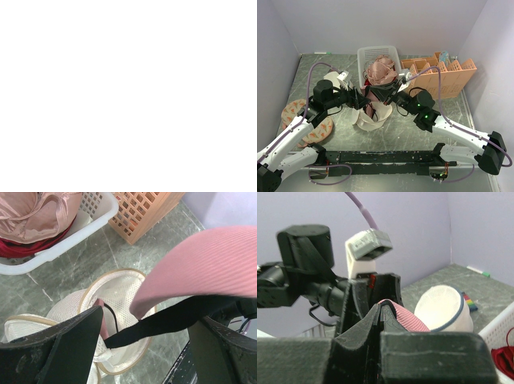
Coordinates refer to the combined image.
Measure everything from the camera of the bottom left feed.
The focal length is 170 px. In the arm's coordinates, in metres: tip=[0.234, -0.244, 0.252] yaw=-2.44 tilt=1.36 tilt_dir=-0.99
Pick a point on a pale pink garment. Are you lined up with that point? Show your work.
Pale pink garment: at (26, 216)
Where the gripper would land if it went straight down: (89, 343)
Offset right in the image ~ -0.152 m
Offset up in the image ~ 0.193 m
Image right, in the arm's axes = (cos(yaw), sin(yaw)) = (cos(-2.44), sin(-2.44)) = (-0.764, -0.645)
Image up, in the arm's axes = (-sin(yaw), cos(yaw)) = (0.645, -0.764)
Move = offset right * image right + offset up * image up = -0.152 * (-0.764, -0.645) + 0.193 * (0.645, -0.764) = (0.241, -0.049) m
Goal = tip + move = (0.234, -0.244) + (0.241, -0.049) = (0.475, -0.293) m
Distance to move = sqrt(0.241**2 + (-0.049)**2) = 0.246 m
Lined up (within 0.02 m)? 0.246 >= 0.02, so no
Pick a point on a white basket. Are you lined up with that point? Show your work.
White basket: at (68, 241)
Where the gripper would land if it went straight down: (89, 343)
Offset right in the image ~ -0.077 m
Offset up in the image ~ 0.143 m
Image right, in the arm's axes = (cos(yaw), sin(yaw)) = (cos(-2.44), sin(-2.44)) = (-0.764, -0.645)
Image up, in the arm's axes = (-sin(yaw), cos(yaw)) = (0.645, -0.764)
Move = offset right * image right + offset up * image up = -0.077 * (-0.764, -0.645) + 0.143 * (0.645, -0.764) = (0.151, -0.060) m
Goal = tip + move = (0.234, -0.244) + (0.151, -0.060) = (0.385, -0.304) m
Distance to move = sqrt(0.151**2 + (-0.060)**2) = 0.162 m
Lined up (within 0.02 m)? 0.162 >= 0.02, so no
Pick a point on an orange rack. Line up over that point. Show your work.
Orange rack: at (142, 212)
Where the gripper would land if it went straight down: (89, 343)
Offset right in the image ~ 0.052 m
Offset up in the image ~ 0.280 m
Image right, in the arm's axes = (cos(yaw), sin(yaw)) = (cos(-2.44), sin(-2.44)) = (-0.764, -0.645)
Image up, in the arm's axes = (-sin(yaw), cos(yaw)) = (0.645, -0.764)
Move = offset right * image right + offset up * image up = 0.052 * (-0.764, -0.645) + 0.280 * (0.645, -0.764) = (0.141, -0.247) m
Goal = tip + move = (0.234, -0.244) + (0.141, -0.247) = (0.375, -0.491) m
Distance to move = sqrt(0.141**2 + (-0.247)**2) = 0.284 m
Lined up before the move (within 0.02 m)? 0.284 >= 0.02, so no
